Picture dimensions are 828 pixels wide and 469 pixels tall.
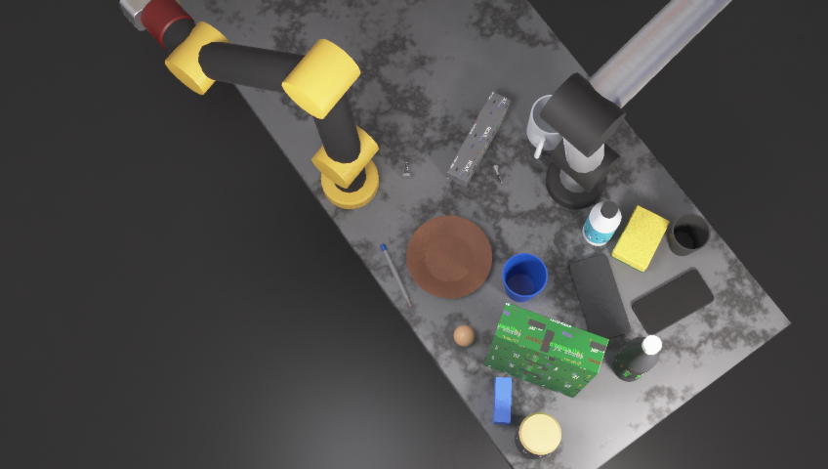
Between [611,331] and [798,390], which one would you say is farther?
[798,390]

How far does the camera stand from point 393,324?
10.018 ft

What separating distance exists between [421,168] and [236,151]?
1086mm

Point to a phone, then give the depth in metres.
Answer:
[673,302], 2.153 metres

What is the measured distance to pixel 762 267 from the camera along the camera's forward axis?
309.1 cm

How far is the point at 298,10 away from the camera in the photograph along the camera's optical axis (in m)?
2.329

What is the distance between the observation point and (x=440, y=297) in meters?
2.148

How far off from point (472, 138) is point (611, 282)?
38.7 centimetres

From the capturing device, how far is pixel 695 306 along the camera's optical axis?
7.055ft

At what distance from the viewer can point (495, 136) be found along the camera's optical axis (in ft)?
7.393

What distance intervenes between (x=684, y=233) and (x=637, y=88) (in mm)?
542

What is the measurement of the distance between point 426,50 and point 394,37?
0.069 meters

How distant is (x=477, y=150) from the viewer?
2.207 metres

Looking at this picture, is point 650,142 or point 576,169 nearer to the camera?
point 576,169

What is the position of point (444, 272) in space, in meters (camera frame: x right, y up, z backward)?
(0.059, -0.072, -2.175)

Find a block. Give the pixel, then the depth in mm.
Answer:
(502,401), 2071 mm

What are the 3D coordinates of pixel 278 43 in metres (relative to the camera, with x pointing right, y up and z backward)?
(-0.275, 0.388, -2.310)

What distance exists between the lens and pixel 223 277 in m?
3.092

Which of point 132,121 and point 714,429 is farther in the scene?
point 132,121
